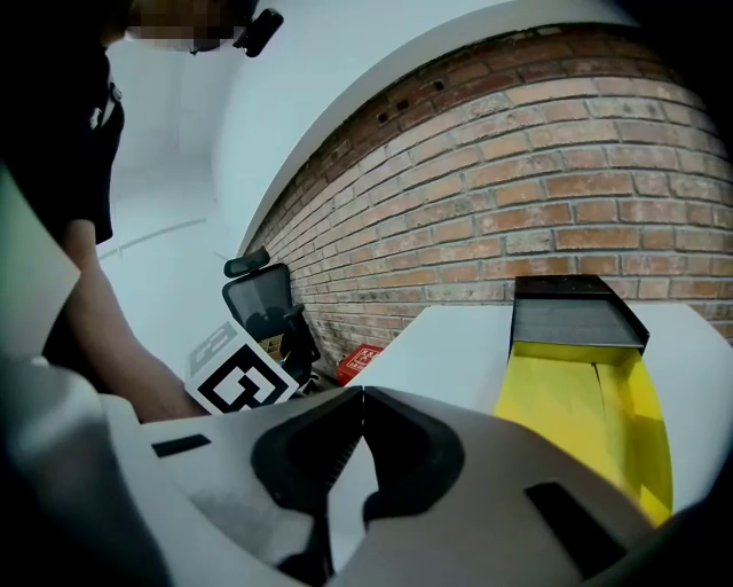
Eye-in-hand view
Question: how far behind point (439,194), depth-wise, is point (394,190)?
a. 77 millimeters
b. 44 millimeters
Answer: a

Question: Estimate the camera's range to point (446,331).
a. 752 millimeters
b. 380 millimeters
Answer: b

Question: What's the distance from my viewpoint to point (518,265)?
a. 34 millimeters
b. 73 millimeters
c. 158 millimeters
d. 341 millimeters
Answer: d

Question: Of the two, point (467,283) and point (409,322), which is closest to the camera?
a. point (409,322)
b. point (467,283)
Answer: b

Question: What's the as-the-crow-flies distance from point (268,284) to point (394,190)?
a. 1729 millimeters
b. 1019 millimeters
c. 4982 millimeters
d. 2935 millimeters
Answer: b

